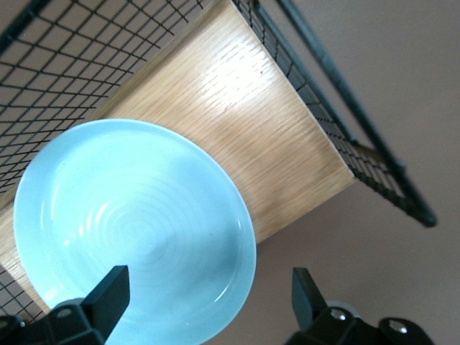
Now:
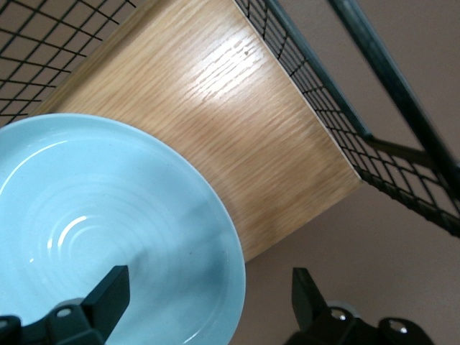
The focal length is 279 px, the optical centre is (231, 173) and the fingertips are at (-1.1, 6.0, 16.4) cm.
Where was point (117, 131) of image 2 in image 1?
[155, 132]
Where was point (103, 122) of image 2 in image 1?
[146, 126]
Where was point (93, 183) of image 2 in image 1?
[134, 175]
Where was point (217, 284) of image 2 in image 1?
[230, 265]
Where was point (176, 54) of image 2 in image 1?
[204, 72]
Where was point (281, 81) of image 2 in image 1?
[289, 95]
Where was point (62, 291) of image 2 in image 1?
[105, 264]
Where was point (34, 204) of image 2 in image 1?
[86, 190]
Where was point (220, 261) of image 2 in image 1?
[235, 244]
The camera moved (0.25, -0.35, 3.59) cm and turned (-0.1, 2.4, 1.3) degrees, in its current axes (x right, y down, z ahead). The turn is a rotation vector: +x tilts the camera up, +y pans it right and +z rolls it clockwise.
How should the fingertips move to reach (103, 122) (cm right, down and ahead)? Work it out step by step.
Same point in image 1: (146, 126)
Lens distortion: small
With the camera's turn undone = (146, 126) rotated by (0.1, -2.4, -1.3) degrees = (132, 127)
Shift in x = 132 - 103 = 29 px
Pixels from centre = 132 - 231 = -99 px
Depth = (focal length · move right - pixels from centre · move ahead) / shift = (279 · 0.25 - (-99) · 3.59) / 29 = (69.75 - (-355.41)) / 29 = 425.16 / 29 = 14.7 cm
Right of the camera = (x - centre x) · depth / focal length = (103 - 231) · 14.7 / 279 = -6.7 cm
Down from the camera = (y - centre y) · depth / focal length = (122 - 173) · 14.7 / 279 = -2.7 cm
From the fingertips = (right, down, depth) - fingertips = (-6.7, -2.7, 14.7) - (-1.1, 6.0, 16.4) = (-5.6, -8.7, -1.7) cm
Would closing now pinch that exact spot? no
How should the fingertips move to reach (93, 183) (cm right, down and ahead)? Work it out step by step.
Same point in image 1: (134, 175)
Lens distortion: small
With the camera's turn undone = (134, 175) rotated by (0.1, -2.4, -1.3) degrees = (121, 177)
Shift in x = 121 - 93 = 28 px
Pixels from centre = 121 - 231 = -110 px
Depth = (focal length · move right - pixels from centre · move ahead) / shift = (279 · 0.25 - (-110) · 3.59) / 28 = (69.75 - (-394.9)) / 28 = 464.65 / 28 = 16.6 cm
Right of the camera = (x - centre x) · depth / focal length = (93 - 231) · 16.6 / 279 = -8.2 cm
Down from the camera = (y - centre y) · depth / focal length = (183 - 173) · 16.6 / 279 = 0.6 cm
From the fingertips = (right, down, depth) - fingertips = (-8.2, 0.6, 16.6) - (-1.1, 6.0, 16.4) = (-7.1, -5.4, 0.2) cm
Would closing now pinch that exact spot? no
